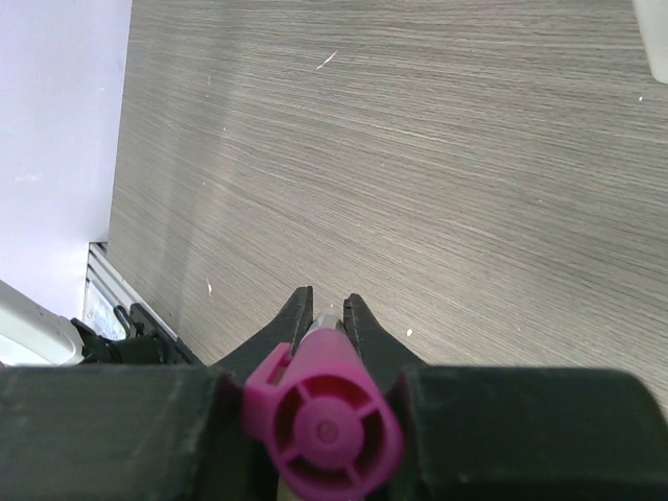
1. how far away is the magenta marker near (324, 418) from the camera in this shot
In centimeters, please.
5.0 cm.
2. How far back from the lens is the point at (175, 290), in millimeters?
553 mm.
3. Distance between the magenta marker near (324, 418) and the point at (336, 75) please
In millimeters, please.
342 mm.
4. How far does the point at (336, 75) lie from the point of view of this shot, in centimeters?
34.8 cm.
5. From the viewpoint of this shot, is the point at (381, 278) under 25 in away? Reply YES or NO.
YES.
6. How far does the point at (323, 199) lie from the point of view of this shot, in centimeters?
36.6 cm.
